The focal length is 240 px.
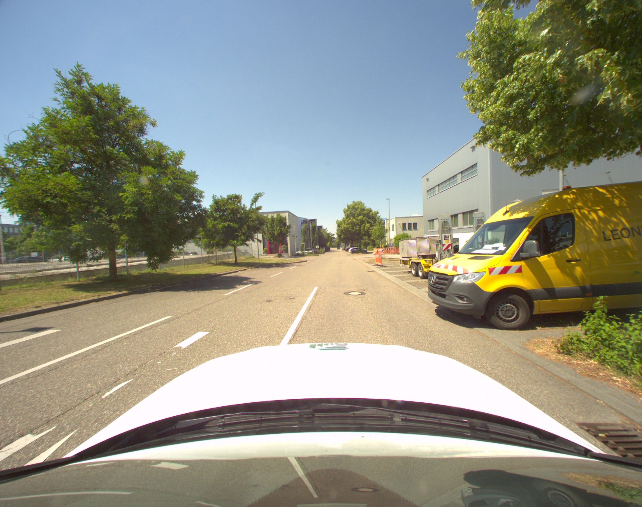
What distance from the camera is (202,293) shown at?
9.14m

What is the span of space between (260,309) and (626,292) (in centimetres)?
751

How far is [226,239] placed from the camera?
2240 centimetres

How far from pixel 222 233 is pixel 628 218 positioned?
75.5ft

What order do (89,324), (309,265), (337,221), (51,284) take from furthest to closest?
1. (337,221)
2. (309,265)
3. (51,284)
4. (89,324)

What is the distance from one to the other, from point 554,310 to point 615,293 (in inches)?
40.9

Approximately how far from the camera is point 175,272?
1607 cm

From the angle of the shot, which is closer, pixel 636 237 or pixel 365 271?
pixel 636 237

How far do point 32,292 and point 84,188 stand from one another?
4.15 metres

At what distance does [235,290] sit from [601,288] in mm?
10380

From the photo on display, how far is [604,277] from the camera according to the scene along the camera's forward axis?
4.26 m

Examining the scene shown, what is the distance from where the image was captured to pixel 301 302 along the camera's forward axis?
291 inches

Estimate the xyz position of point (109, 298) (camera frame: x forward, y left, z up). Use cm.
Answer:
(815, 702, -147)

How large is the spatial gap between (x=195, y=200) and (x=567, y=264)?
47.6 feet

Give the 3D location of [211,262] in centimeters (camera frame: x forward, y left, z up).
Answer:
(2314, 1042, -82)

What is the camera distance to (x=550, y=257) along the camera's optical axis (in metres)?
4.36

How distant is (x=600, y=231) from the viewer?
4.25 meters

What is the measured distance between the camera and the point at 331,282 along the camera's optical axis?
11.8m

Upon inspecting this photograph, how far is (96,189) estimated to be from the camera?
32.6 ft

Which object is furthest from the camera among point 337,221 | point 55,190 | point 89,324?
point 337,221

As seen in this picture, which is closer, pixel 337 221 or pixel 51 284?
pixel 51 284

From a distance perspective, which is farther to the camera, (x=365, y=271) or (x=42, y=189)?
(x=365, y=271)

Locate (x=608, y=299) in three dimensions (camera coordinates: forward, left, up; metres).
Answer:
(4.27, -5.22, -0.83)
